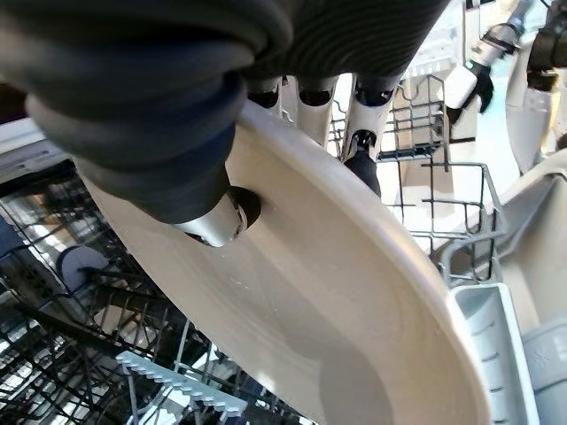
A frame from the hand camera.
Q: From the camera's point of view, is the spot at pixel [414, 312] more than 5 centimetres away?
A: yep
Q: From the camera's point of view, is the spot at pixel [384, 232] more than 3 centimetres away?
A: yep
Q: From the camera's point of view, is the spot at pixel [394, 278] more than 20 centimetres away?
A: nope
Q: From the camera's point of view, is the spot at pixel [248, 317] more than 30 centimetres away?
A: nope
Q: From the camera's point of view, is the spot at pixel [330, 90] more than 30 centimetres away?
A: nope
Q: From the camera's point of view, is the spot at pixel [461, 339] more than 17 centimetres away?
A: nope
